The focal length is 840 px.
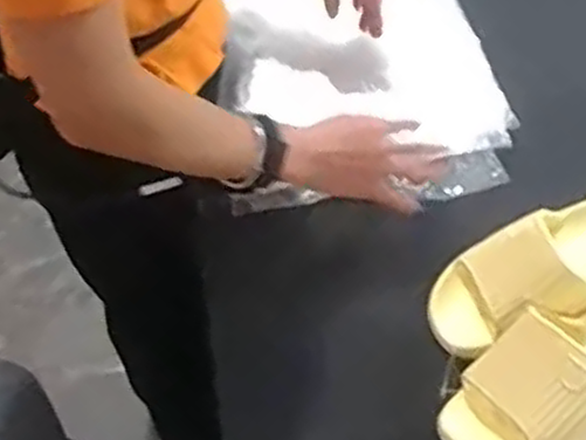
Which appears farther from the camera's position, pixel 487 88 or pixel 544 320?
pixel 487 88

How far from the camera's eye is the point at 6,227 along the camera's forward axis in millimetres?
1939

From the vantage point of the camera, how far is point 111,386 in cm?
164.2

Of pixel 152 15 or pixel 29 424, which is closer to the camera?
pixel 152 15

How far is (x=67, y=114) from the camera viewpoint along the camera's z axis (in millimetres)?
643

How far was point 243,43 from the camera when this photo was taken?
3.128 feet

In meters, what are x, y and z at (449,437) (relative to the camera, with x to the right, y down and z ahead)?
(0.126, 0.174, 0.667)

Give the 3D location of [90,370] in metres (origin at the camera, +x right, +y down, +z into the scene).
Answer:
(-0.405, 0.301, 1.678)

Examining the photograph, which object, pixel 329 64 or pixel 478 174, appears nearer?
pixel 478 174

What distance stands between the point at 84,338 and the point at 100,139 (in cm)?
113.9

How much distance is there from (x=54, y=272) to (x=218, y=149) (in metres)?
1.286

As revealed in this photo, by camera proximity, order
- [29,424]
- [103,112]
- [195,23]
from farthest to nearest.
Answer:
[29,424]
[195,23]
[103,112]

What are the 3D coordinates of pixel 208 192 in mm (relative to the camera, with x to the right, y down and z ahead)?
(-95, -31, 944)

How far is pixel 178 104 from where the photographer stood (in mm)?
641

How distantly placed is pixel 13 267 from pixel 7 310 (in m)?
0.110

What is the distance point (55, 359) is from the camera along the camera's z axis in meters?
1.711

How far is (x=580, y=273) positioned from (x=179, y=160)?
360 mm

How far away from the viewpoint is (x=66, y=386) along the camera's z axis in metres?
1.668

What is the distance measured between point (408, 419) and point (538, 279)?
0.162 metres

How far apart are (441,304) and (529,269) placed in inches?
3.29

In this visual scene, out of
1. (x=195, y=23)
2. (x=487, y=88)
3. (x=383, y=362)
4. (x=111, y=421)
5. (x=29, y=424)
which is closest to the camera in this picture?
(x=383, y=362)

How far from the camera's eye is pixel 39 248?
1898mm

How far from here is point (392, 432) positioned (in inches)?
26.76
